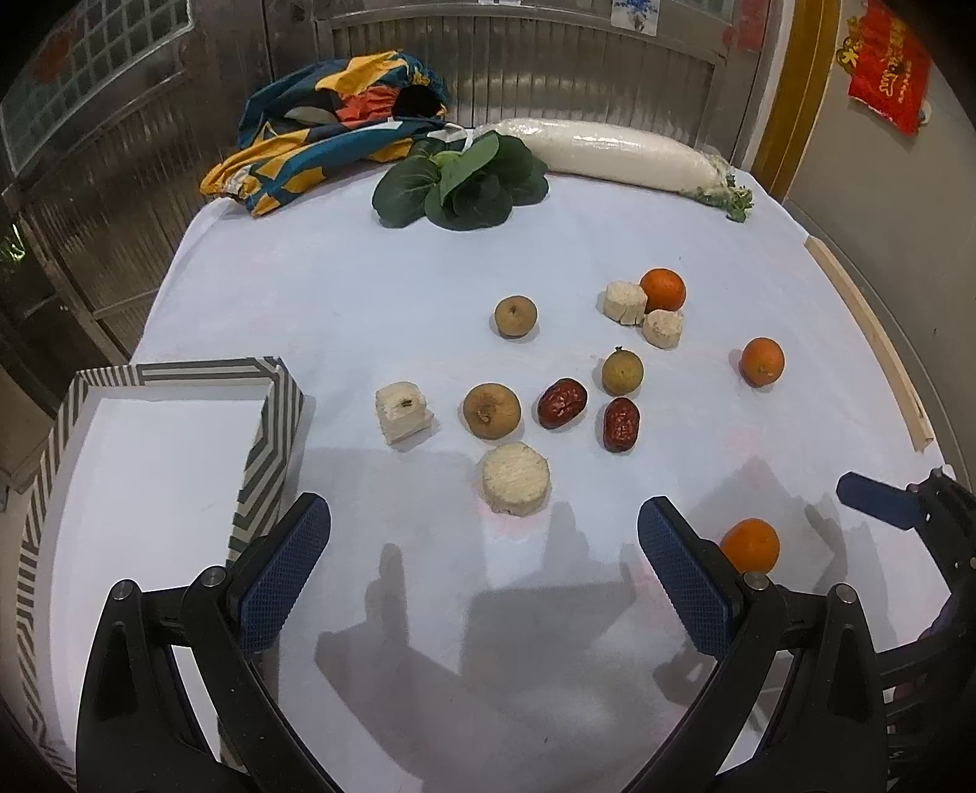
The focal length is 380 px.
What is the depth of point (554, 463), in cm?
18.2
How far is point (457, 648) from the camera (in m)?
0.134
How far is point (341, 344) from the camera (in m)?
0.222
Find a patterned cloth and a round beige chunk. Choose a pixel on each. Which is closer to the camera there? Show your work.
Patterned cloth: at (333, 114), depth ≈ 35.4 cm
Round beige chunk: at (513, 472), depth ≈ 16.0 cm
Comparison: 16.0 < 35.4
Answer: round beige chunk
